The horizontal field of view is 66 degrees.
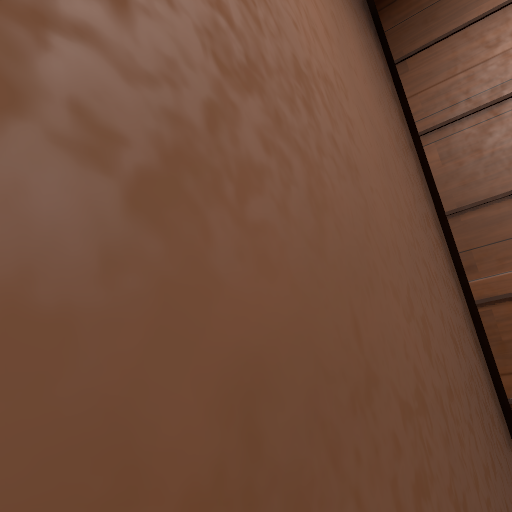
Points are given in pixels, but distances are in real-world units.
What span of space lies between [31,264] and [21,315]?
2.1cm

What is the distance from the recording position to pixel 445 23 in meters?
1.84

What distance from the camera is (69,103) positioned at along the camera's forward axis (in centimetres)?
20.1

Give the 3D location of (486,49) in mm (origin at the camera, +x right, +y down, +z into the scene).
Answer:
(1013, -907, 1741)

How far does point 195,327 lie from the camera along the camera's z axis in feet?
0.76

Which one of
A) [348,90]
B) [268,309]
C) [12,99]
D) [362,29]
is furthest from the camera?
[362,29]

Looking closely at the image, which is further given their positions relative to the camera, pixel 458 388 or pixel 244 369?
pixel 458 388

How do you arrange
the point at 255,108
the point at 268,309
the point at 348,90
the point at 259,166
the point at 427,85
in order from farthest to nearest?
the point at 427,85 → the point at 348,90 → the point at 255,108 → the point at 259,166 → the point at 268,309

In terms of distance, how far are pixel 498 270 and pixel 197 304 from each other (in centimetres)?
174.2

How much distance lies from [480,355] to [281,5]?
1.63 m

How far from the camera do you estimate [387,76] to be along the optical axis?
195.5 cm

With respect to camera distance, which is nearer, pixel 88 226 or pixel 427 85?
pixel 88 226

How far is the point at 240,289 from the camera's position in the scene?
0.28 metres

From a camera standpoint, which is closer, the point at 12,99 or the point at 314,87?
the point at 12,99

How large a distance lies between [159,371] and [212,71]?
10.50 inches

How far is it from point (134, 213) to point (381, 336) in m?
0.42

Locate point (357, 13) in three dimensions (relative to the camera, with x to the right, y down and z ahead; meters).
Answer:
(0.416, -0.993, 1.623)

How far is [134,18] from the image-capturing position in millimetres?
272

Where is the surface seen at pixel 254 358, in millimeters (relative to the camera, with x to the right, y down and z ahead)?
(-1, 70, 272)

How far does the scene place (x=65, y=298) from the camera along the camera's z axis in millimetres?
168

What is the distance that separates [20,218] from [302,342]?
0.24 metres

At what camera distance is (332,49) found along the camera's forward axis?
2.904 feet

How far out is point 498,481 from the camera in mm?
1050
